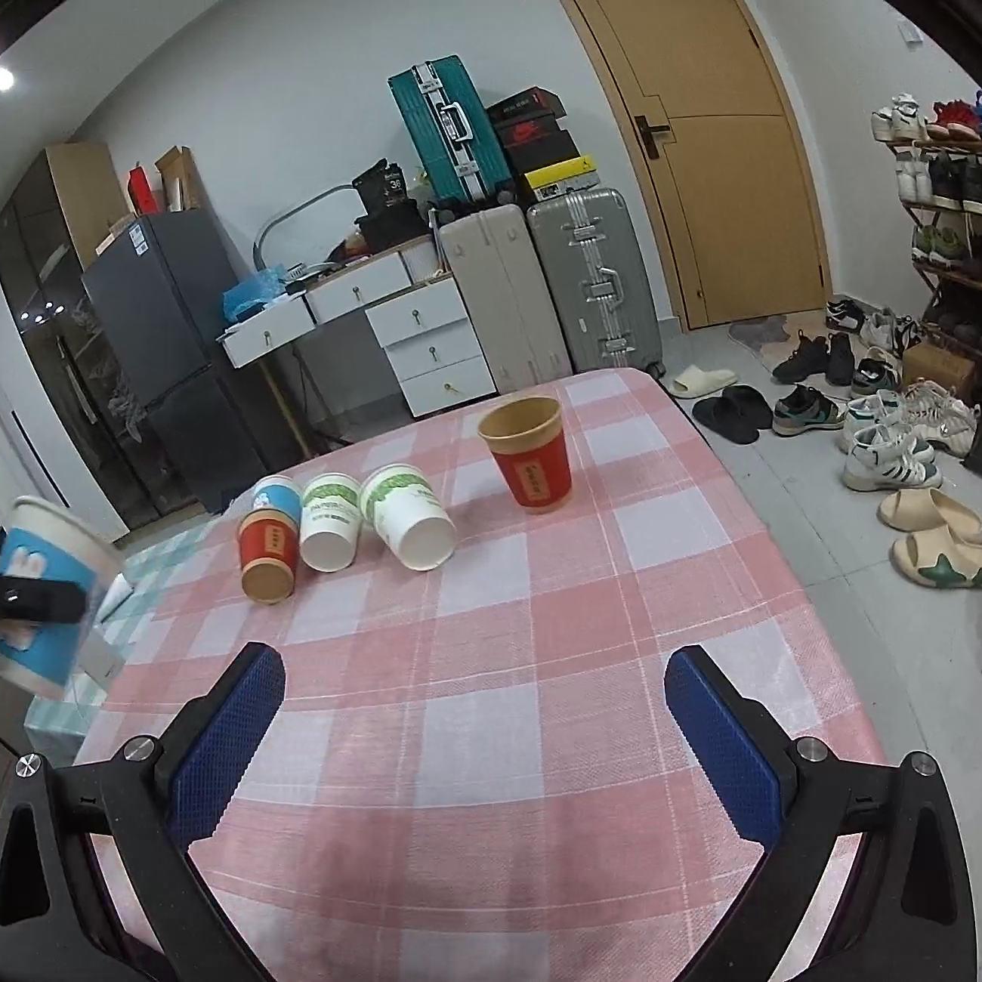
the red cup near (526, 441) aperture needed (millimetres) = 58
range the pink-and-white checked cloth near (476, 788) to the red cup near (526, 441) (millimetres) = 249
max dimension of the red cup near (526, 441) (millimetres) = 99
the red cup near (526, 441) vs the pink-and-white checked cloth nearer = pink-and-white checked cloth
